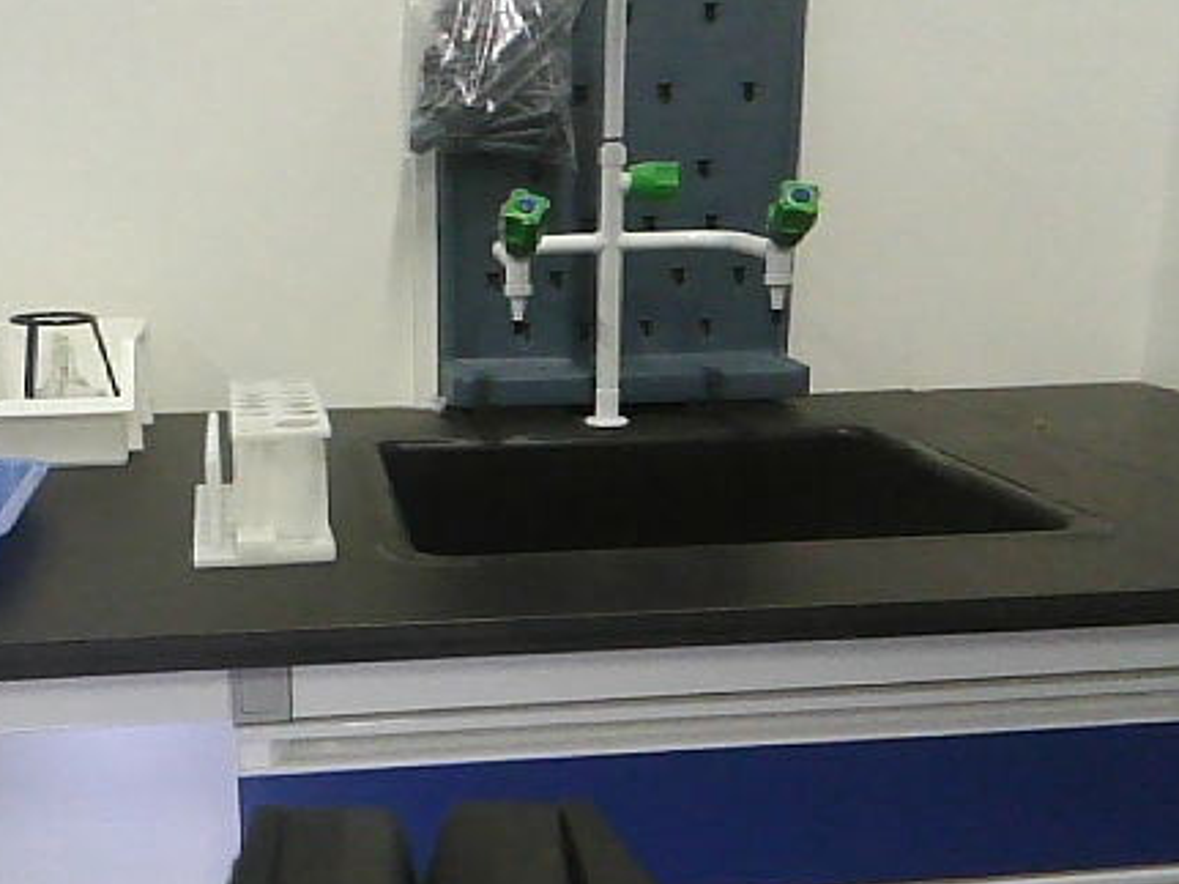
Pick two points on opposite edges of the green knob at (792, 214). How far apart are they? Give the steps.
Physical size ≈ 5.4 cm
Opposite edges: (780, 244), (806, 184)
Size in pixels = √((806 − 780)² + (244 − 184)²) = 65 px
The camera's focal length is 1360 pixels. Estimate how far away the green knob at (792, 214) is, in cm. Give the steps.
Distance from the camera = focal length × physical size ÷ size in pixels = 1360 × 5.4 ÷ 65 = 113.0 cm
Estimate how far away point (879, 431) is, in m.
1.36
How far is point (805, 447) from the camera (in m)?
1.36
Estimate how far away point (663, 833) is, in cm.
90.3
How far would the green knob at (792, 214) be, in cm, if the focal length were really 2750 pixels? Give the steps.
Distance from the camera = focal length × physical size ÷ size in pixels = 2750 × 5.4 ÷ 65 = 228.5 cm
